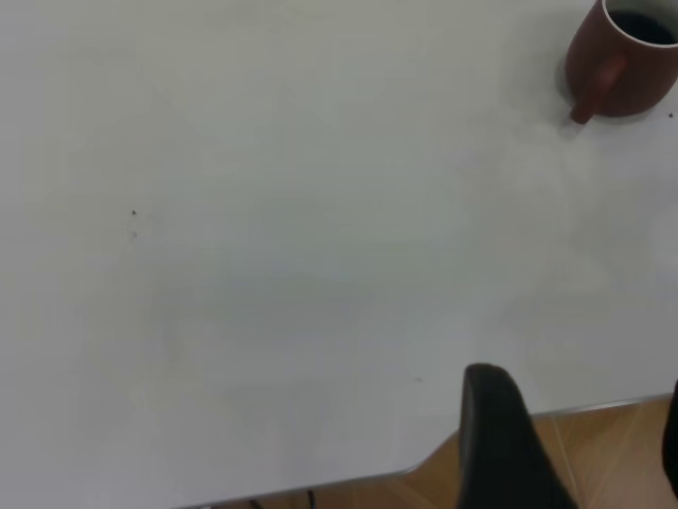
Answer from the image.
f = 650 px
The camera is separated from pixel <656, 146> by 564 millimetres.
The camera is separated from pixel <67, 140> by 559 millimetres.
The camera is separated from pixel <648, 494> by 1387 millimetres.
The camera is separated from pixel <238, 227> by 527 millimetres.
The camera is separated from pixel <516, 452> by 93 millimetres.
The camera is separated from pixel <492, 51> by 606 millimetres.
